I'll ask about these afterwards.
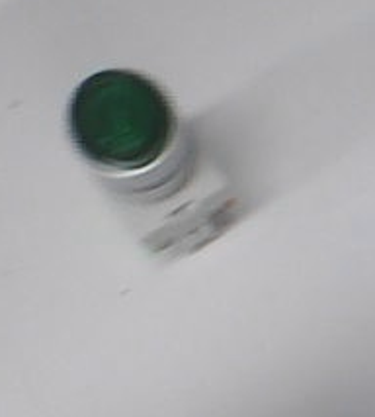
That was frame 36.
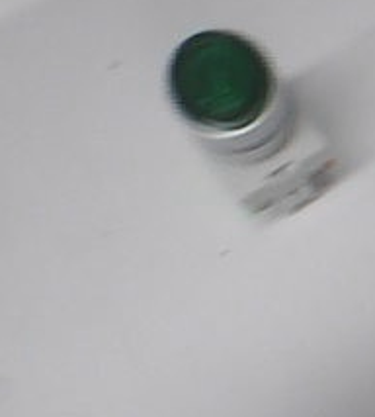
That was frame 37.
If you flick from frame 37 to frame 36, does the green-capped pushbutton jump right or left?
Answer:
Left.
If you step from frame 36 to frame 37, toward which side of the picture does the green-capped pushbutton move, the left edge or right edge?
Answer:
Right edge.
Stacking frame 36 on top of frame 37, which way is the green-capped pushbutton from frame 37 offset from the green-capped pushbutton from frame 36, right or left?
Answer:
Right.
